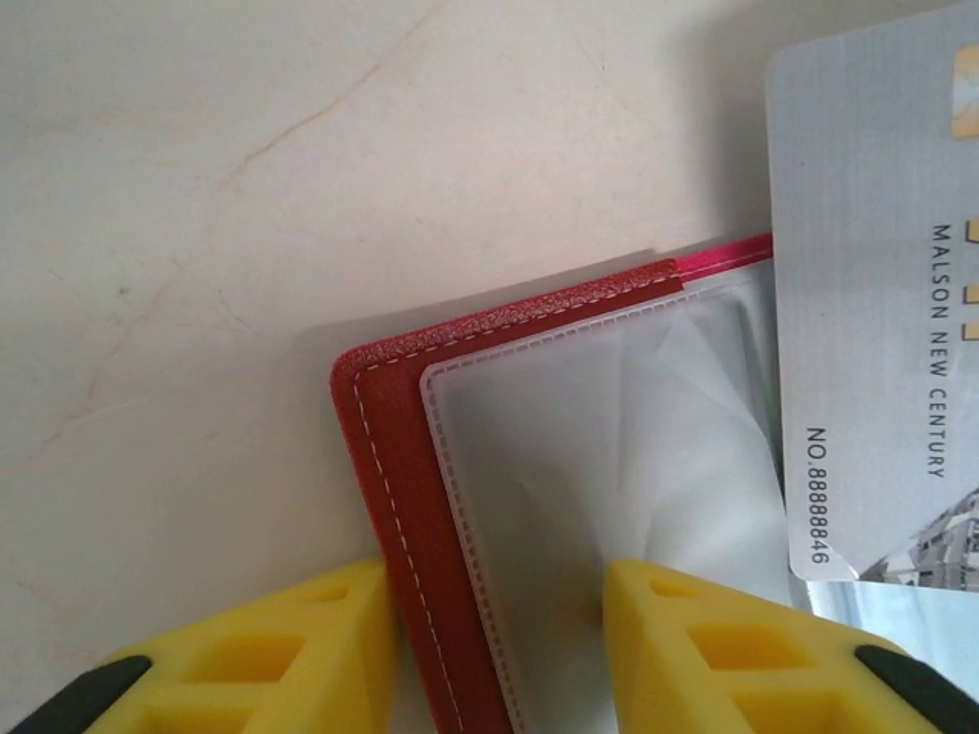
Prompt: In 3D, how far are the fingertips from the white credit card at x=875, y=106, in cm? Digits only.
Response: 8.8

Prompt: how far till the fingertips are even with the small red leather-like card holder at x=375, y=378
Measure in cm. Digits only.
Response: 0.6

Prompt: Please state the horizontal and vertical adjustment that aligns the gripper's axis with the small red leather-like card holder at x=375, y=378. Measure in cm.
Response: 1.8 left; 3.4 up

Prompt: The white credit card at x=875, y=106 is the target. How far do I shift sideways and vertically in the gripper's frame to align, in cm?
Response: 5.1 right; 6.9 up

